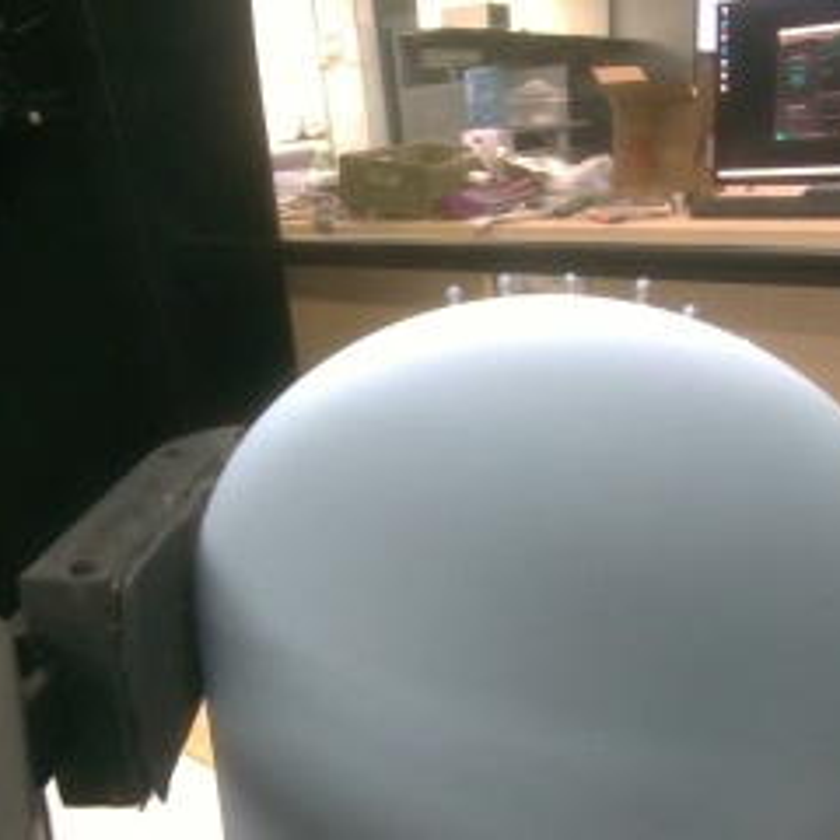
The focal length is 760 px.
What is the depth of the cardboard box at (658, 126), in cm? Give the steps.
Real span: about 17.3 cm
Endpoints: (612, 134), (699, 120)
Span in the image = sqrt((699 - 612)^2 + (134 - 120)^2) = 88 px
Distance from the camera = focal length * real span / span in the image = 760 * 17.3 / 88 = 149.4 cm
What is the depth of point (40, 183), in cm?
118.4
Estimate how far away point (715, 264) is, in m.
0.925
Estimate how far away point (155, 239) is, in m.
1.284
